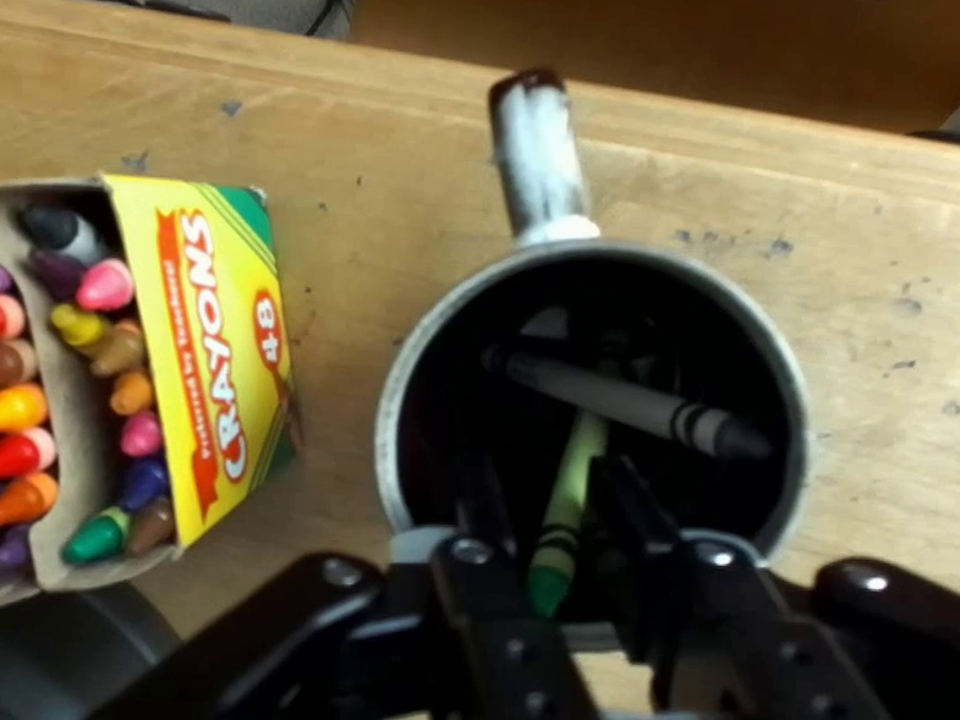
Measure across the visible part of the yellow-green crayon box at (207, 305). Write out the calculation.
True size ≈ 7.3 cm
Edges: (182, 181), (246, 497)
Size in the image = √((246 - 182)² + (497 - 181)²) = 322 px
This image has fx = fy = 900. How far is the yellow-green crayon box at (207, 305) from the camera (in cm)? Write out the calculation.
Distance = focal length · true size / size in the image = 900 · 7.3 / 322 = 20.4 cm
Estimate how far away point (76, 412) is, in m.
0.175
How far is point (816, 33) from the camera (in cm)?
45.4
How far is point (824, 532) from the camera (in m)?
0.235
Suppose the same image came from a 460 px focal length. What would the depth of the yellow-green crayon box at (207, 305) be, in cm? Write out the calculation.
Distance = focal length · true size / size in the image = 460 · 7.3 / 322 = 10.4 cm
